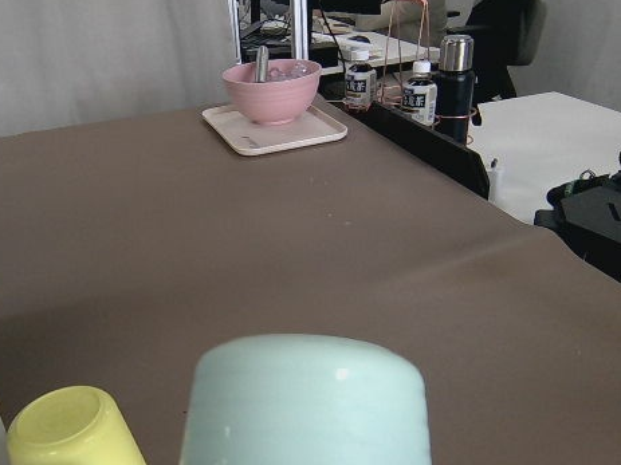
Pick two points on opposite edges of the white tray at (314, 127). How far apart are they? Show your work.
Physical size ≈ 26.1 cm
Edges: (214, 129), (346, 131)
Size in pixels = √((346 − 214)² + (131 − 129)²) = 132 px
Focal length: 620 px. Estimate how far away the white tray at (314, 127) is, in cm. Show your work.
Depth = focal length × physical size ÷ size in pixels = 620 × 26.1 ÷ 132 = 122.6 cm
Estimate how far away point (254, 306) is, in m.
0.685
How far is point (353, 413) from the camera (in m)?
0.123
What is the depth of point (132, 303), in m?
0.712
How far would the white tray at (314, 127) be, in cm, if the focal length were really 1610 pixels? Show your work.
Depth = focal length × physical size ÷ size in pixels = 1610 × 26.1 ÷ 132 = 318.3 cm
